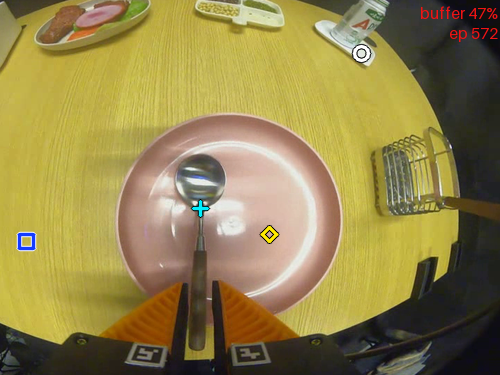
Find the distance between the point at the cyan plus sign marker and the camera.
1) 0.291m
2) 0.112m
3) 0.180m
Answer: 3
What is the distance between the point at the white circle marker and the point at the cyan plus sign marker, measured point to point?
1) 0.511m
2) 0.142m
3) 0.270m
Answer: 1
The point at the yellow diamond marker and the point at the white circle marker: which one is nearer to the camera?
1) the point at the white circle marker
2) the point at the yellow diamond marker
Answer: 2
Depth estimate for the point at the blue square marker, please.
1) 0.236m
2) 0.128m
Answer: 2
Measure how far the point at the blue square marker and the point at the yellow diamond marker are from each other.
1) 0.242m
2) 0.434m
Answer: 1
